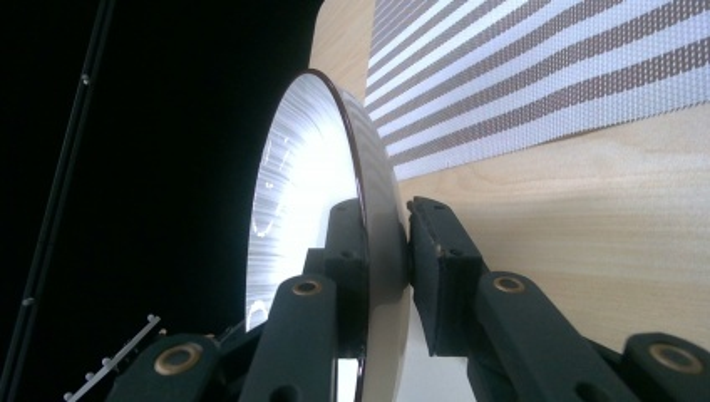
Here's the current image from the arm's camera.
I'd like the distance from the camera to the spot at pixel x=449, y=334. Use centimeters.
7.7 cm.
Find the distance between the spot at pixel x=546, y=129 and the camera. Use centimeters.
19.5 cm.
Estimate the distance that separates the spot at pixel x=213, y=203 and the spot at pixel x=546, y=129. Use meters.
1.112 m.
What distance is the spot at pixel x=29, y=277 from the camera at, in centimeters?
91.7 cm.
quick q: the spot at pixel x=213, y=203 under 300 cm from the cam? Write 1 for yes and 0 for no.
1
